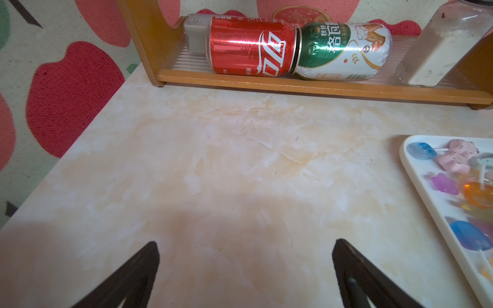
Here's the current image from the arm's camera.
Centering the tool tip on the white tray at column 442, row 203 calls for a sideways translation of 193 mm to the right.
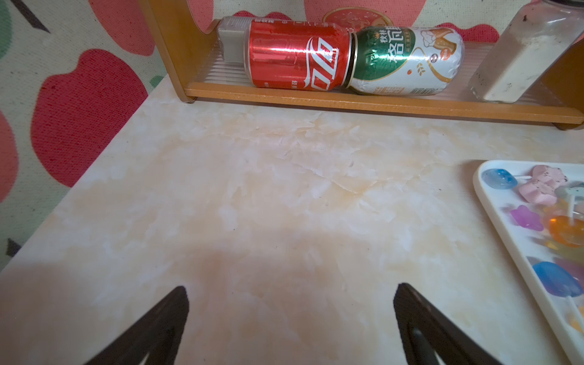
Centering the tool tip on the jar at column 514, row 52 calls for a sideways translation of 234 mm to the right.
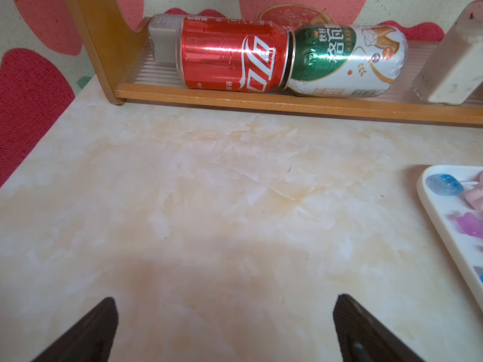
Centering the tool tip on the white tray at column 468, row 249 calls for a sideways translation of 192 mm to the right.
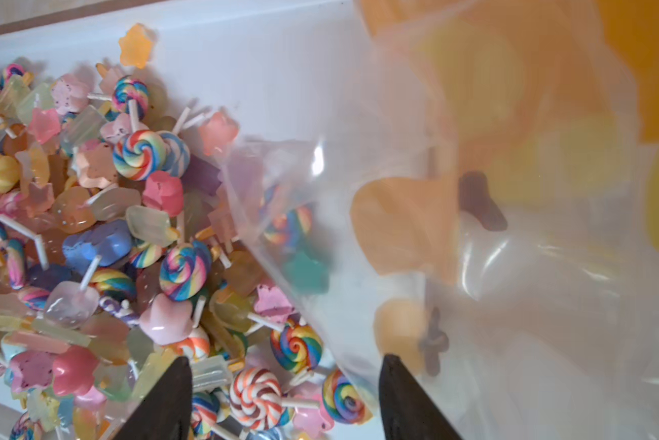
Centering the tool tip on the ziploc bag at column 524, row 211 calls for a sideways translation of 90 mm to the right.
